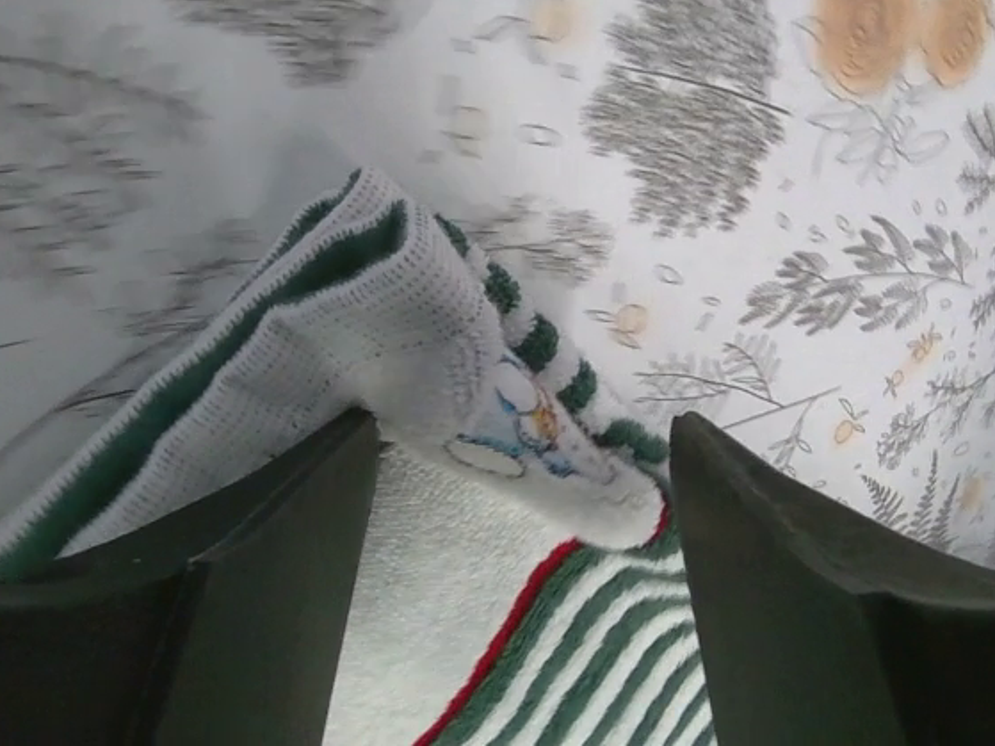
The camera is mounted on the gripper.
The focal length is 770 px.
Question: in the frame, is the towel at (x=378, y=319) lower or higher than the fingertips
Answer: Higher

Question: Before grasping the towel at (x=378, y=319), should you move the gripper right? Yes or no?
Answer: No

